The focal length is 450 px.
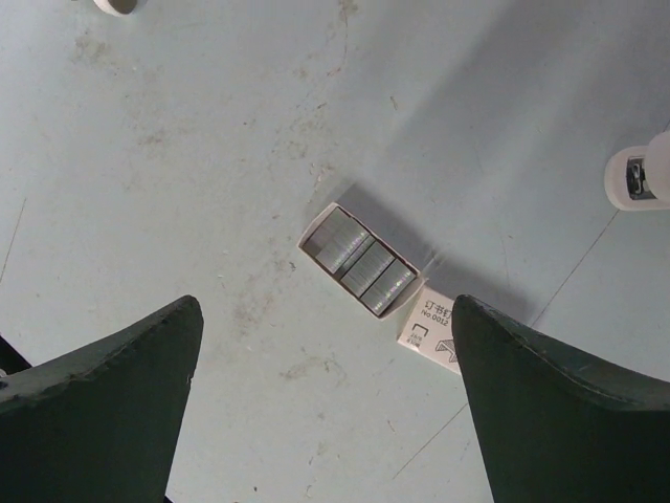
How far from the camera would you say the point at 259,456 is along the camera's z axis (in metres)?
0.239

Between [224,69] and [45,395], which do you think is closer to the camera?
[45,395]

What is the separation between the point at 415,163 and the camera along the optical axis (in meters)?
0.229

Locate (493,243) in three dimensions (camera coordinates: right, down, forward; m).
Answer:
(0.078, -0.004, 0.224)

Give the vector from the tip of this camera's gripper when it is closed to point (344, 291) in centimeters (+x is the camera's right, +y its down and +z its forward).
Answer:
(0.9, 0.3, 8.3)

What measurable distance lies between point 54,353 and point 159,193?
4.41 inches

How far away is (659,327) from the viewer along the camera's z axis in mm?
214

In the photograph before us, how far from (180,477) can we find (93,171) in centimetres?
17.8

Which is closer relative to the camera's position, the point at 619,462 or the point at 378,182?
the point at 619,462

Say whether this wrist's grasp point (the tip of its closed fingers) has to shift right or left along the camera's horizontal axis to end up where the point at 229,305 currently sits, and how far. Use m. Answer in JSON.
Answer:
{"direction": "left", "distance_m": 0.053}

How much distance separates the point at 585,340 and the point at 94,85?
29.4cm

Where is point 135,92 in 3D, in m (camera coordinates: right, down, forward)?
(-0.112, -0.089, 0.249)

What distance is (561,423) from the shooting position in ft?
0.261

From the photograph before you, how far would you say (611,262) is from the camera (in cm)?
21.7

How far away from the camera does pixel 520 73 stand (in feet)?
0.730

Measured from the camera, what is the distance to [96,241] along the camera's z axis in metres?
0.252

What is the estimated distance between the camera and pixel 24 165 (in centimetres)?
25.8

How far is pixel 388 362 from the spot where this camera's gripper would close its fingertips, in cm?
9.5

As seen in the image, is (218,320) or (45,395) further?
(218,320)

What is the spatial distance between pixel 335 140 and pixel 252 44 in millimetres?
70

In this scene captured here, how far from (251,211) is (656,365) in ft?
0.696

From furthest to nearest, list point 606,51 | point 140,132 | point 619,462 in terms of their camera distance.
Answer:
point 140,132 → point 606,51 → point 619,462

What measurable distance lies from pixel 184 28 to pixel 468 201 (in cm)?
17.9

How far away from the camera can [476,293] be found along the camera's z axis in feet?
0.737

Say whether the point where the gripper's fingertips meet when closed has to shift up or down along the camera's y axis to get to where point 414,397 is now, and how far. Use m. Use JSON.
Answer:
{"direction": "down", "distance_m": 0.056}

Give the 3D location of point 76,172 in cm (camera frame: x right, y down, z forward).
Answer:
(-14.8, -4.5, 25.3)

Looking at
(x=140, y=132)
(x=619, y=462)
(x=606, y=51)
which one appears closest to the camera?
(x=619, y=462)
